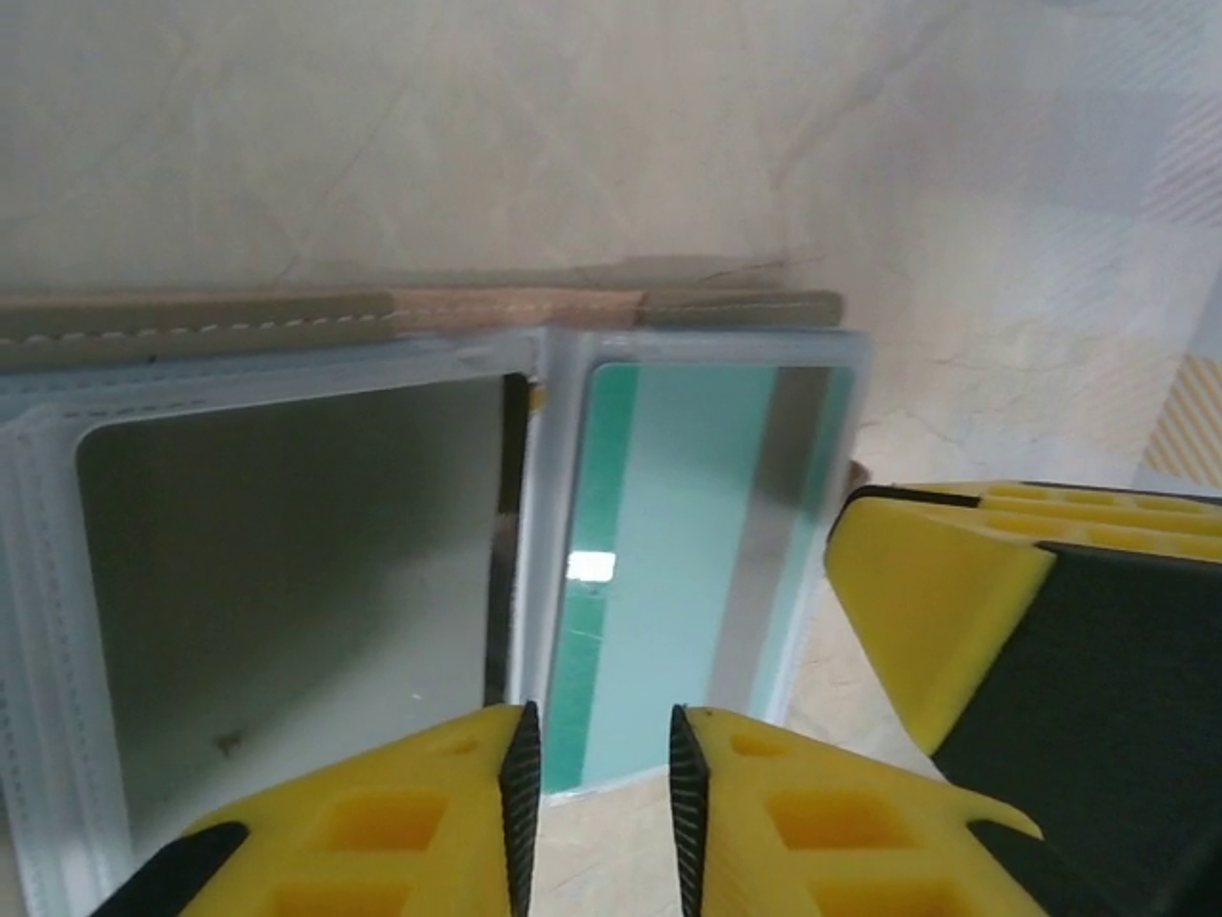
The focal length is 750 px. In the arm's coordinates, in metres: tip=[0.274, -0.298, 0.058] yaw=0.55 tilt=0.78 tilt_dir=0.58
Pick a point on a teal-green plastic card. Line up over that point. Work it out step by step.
Teal-green plastic card: pixel (669, 553)
Where the gripper would land: (445, 621)
Offset right in the image: about 0.041 m
Offset up in the image: about 0.000 m
Image right, in the arm's axes = (cos(yaw), sin(yaw)) = (cos(0.55), sin(0.55)) = (0.853, 0.523)
Image up, in the arm's axes = (-sin(yaw), cos(yaw)) = (-0.523, 0.853)
Move = offset right * image right + offset up * image up = 0.041 * (0.853, 0.523) + 0.000 * (-0.523, 0.853) = (0.035, 0.021) m
New position = tip + move = (0.274, -0.298) + (0.035, 0.021) = (0.309, -0.277) m
Length of the move = sqrt(0.035^2 + 0.021^2) = 0.041 m
Lined up already (within 0.02 m)? 0.041 >= 0.02, so no
